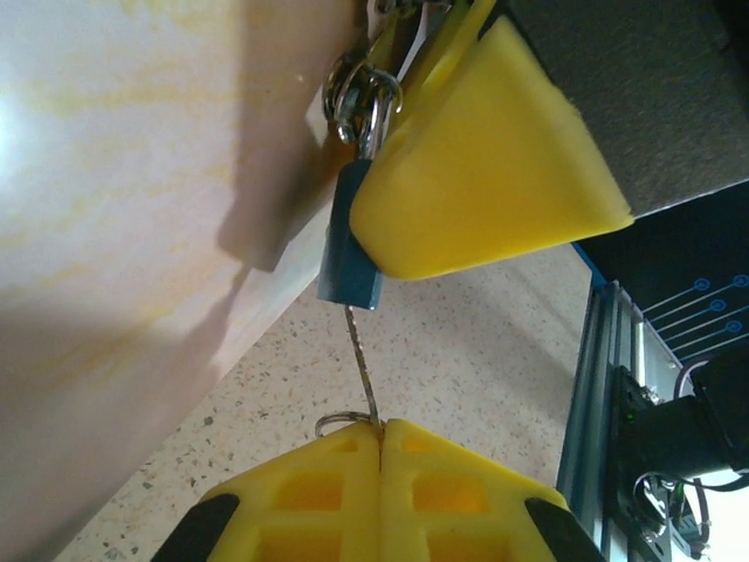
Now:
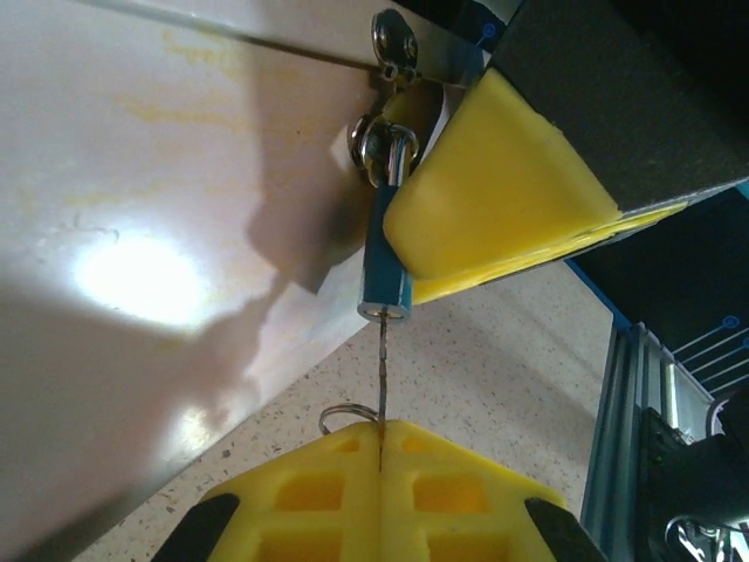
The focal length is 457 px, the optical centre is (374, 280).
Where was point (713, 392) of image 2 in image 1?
[675, 351]
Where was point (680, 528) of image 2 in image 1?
[646, 483]
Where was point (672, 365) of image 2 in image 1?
[641, 324]
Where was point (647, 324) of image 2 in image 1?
[621, 282]
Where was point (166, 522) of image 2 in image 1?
[143, 499]
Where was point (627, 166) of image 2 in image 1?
moved
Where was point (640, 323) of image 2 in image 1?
[615, 281]
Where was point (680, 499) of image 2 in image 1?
[647, 455]
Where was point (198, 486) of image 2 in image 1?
[178, 458]
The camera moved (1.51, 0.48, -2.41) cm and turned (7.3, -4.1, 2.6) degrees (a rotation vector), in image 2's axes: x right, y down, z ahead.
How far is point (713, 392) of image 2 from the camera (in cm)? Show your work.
Match in image 1: (675, 351)
Lens distortion: small
With the camera's turn undone = (675, 351) rotated by (-7.3, 4.1, -2.6) degrees = (738, 402)
Parallax in x = 738 - 713 = 25 px
Pixels from centre = 738 - 374 = 364 px
Depth = (focal length × move right - pixels from centre × move ahead) / parallax = (457 × 1.51 - 364 × (-2.41)) / 25 = (690.07 - (-877.24)) / 25 = 1567.31 / 25 = 62.7 cm
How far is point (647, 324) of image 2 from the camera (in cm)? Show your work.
Match in image 1: (621, 282)
Lens distortion: small
With the camera's turn undone = (621, 282) rotated by (-7.3, 4.1, -2.6) degrees = (668, 329)
Parallax in x = 668 - 647 = 21 px
Pixels from centre = 668 - 374 = 294 px
Depth = (focal length × move right - pixels from centre × move ahead) / parallax = (457 × 1.51 - 294 × (-2.41)) / 21 = (690.07 - (-708.54)) / 21 = 1398.61 / 21 = 66.6 cm
